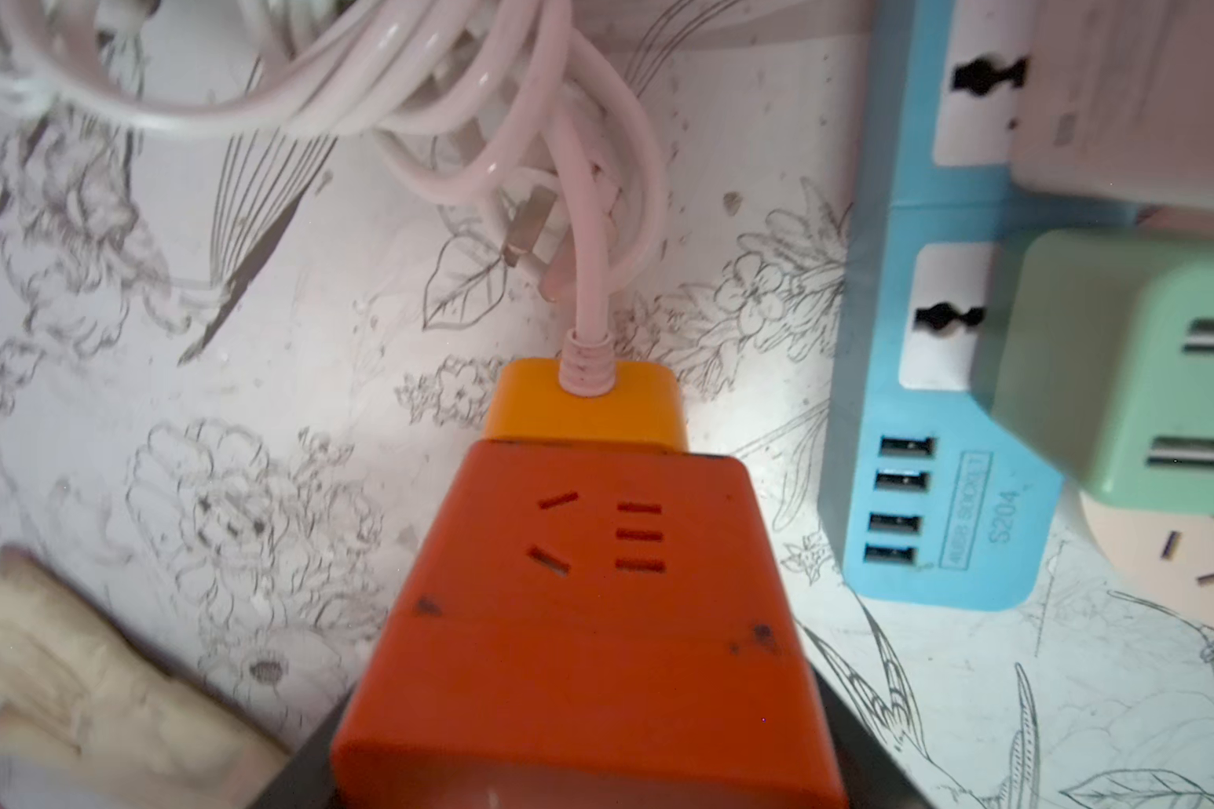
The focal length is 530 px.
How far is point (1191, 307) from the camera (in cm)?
7.9
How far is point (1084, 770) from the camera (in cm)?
19.0
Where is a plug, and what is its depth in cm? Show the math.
Pixel: (1155, 351)
Edges: (1141, 508), (1174, 238)
Size in pixels = √((1174 - 1141)² + (508 - 238)²) = 272 px
True size ≈ 4.1 cm
Depth = focal length × true size / size in pixels = 530 × 4.1 / 272 = 8.0 cm
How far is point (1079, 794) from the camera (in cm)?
19.3
